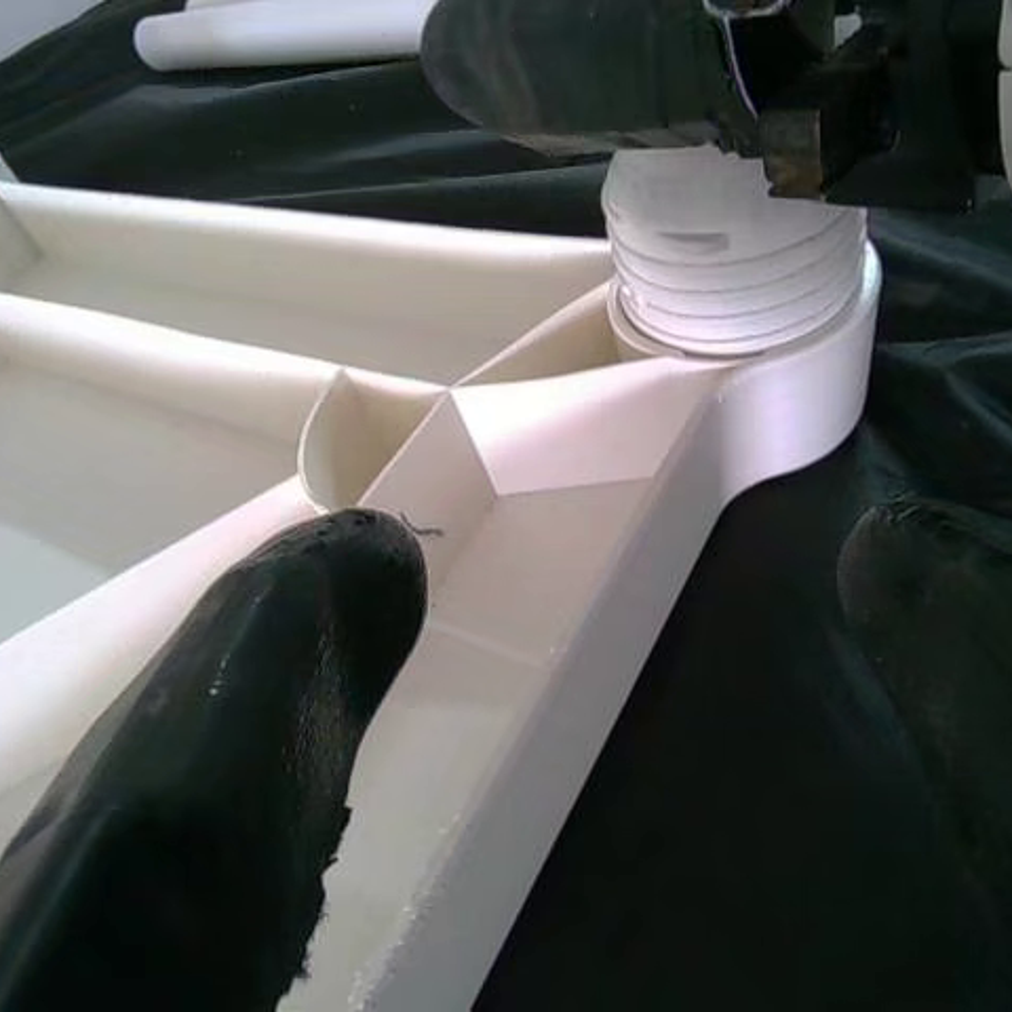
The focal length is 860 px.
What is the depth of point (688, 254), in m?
0.17
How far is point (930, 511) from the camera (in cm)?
8.9
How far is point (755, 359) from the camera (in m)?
0.19
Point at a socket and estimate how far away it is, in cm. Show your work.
Pixel: (749, 348)
Opposite edges: (612, 253), (867, 253)
Size in pixels = 867 - 612 = 255 px
True size ≈ 5.5 cm
Distance from the camera = focal length · true size / size in pixels = 860 · 5.5 / 255 = 18.5 cm
